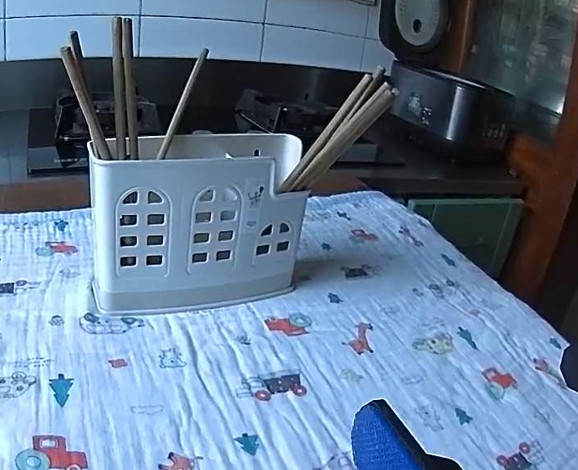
Prompt: Would you say the spot at [227, 243] sits under 8 inches away from the camera? Write 1 for yes and 0 for no.
Response: 0

Prompt: Would you say the white utensil holder at [195, 226] sits under 38 inches away from the camera? Write 1 for yes and 0 for no.
Response: 1

Prompt: Would you say the spot at [198, 185] sits under 8 inches away from the camera? Write 1 for yes and 0 for no.
Response: 0

Prompt: Would you say the spot at [488, 90] sits under 20 inches away from the camera? Write 1 for yes and 0 for no.
Response: 0

Prompt: Would you say the spot at [151, 20] sits under 20 inches away from the camera? Write 1 for yes and 0 for no.
Response: 0

Prompt: Would you say the spot at [536, 226] sits under 30 inches away from the camera? Write 1 for yes and 0 for no.
Response: 0

